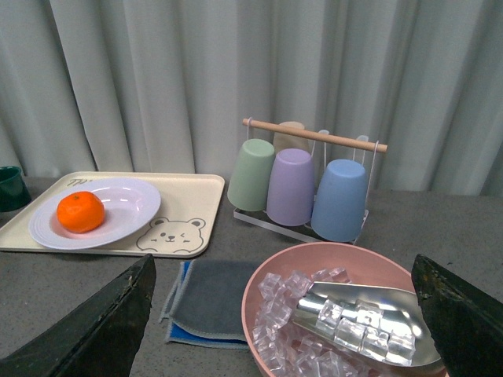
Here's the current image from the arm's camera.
L/R offset from the gripper to the pink ice bowl near [361, 265] - right by 127 mm
Wrist camera up/down from the tool axis toward the pink ice bowl near [361, 265] - down
the pink ice bowl near [361, 265] camera range - 384 mm
